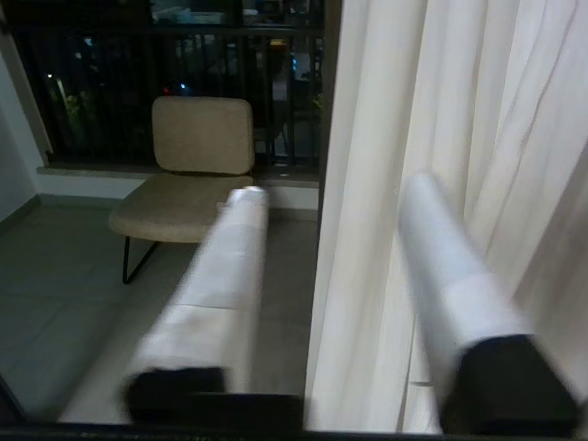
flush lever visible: NO
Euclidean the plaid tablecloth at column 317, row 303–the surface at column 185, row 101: not visible
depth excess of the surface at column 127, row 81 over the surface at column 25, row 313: 40 centimeters
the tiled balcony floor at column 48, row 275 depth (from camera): 200 centimeters
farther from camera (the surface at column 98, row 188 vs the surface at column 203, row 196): the surface at column 98, row 188
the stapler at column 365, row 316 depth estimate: can't see any stapler
